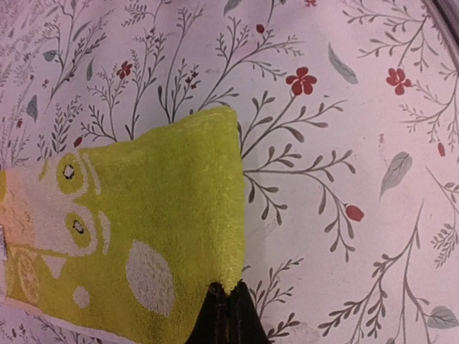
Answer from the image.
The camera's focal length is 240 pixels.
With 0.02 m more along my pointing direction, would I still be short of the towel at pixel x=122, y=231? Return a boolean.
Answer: True
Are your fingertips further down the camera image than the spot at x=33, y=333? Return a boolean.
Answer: False.
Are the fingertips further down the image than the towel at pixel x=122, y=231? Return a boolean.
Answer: True.
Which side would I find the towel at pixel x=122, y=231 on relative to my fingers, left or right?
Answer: Left, judging by the image.
